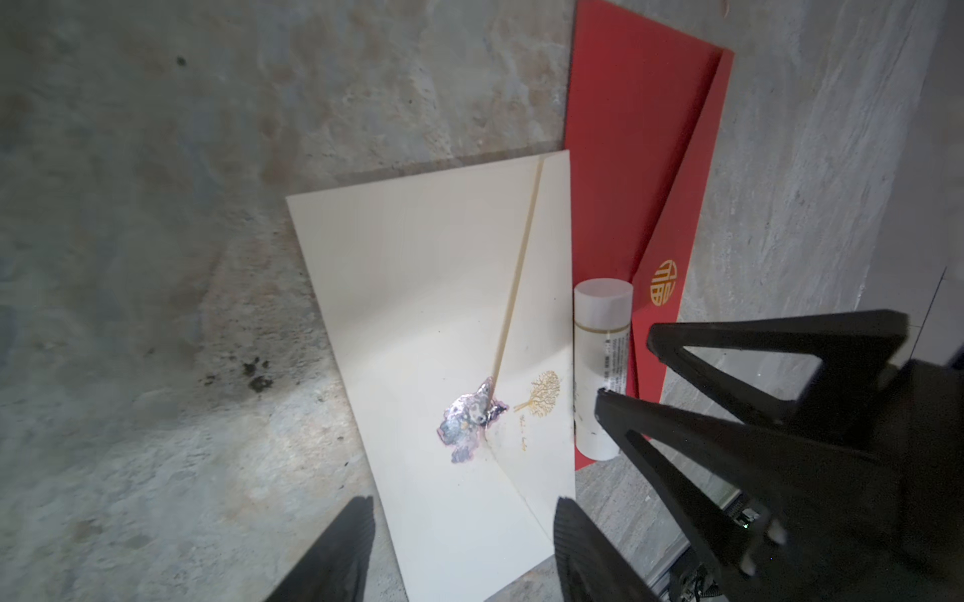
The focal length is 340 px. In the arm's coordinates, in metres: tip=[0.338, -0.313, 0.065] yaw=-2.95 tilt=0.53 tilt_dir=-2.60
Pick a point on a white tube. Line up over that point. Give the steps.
White tube: pixel (600, 295)
Spot straight below the gripper: (398, 418)
Gap right in the image ≈ 0.089 m
Gap up in the image ≈ 0.043 m
Image right, in the arm's axes = (cos(yaw), sin(yaw)) = (cos(-2.95), sin(-2.95)) = (-0.982, -0.190)
Image up, in the arm's axes = (-sin(yaw), cos(yaw)) = (0.190, -0.982)
Move = gap right × image right + gap up × image up = 0.089 × (-0.982, -0.190) + 0.043 × (0.190, -0.982) = (-0.079, -0.059) m
Goal = tip + move = (0.338, -0.313) + (-0.079, -0.059) = (0.259, -0.372) m
Length of the move = √((-0.079)² + (-0.059)²) = 0.099 m
Lined up before moving (within 0.02 m)? 0.099 ≥ 0.02, so no
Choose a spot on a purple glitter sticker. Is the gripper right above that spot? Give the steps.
Purple glitter sticker: pixel (477, 408)
Spot straight below the gripper: (398, 418)
Gap right in the image ≈ 0.037 m
Gap up in the image ≈ -0.005 m (as if seen from straight overhead; perspective puts the point's pixel above the landing spot)
Image right, in the arm's axes = (cos(yaw), sin(yaw)) = (cos(-2.95), sin(-2.95)) = (-0.982, -0.190)
Image up, in the arm's axes = (-sin(yaw), cos(yaw)) = (0.190, -0.982)
Move = gap right × image right + gap up × image up = 0.037 × (-0.982, -0.190) + (-0.005) × (0.190, -0.982) = (-0.037, -0.002) m
Goal = tip + move = (0.338, -0.313) + (-0.037, -0.002) = (0.301, -0.315) m
Length of the move = √((-0.037)² + (-0.002)²) = 0.037 m
Lined up (within 0.02 m)? 0.037 ≥ 0.02, so no
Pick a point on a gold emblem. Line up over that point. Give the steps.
Gold emblem: pixel (664, 279)
Spot straight below the gripper: (398, 418)
Gap right in the image ≈ 0.163 m
Gap up in the image ≈ 0.041 m
Image right, in the arm's axes = (cos(yaw), sin(yaw)) = (cos(-2.95), sin(-2.95)) = (-0.982, -0.190)
Image up, in the arm's axes = (-sin(yaw), cos(yaw)) = (0.190, -0.982)
Move = gap right × image right + gap up × image up = 0.163 × (-0.982, -0.190) + 0.041 × (0.190, -0.982) = (-0.152, -0.071) m
Goal = tip + move = (0.338, -0.313) + (-0.152, -0.071) = (0.186, -0.384) m
Length of the move = √((-0.152)² + (-0.071)²) = 0.168 m
Lined up before moving (within 0.02 m)? 0.168 ≥ 0.02, so no
